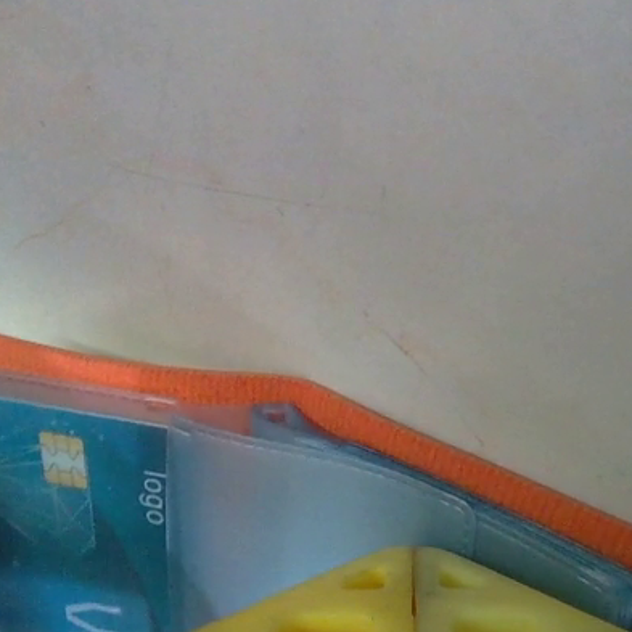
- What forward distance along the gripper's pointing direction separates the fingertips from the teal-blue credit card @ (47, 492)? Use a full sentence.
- The approach-axis offset between the TCP and the teal-blue credit card @ (47, 492) is 2.3 cm.
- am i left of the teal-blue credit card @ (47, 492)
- No.
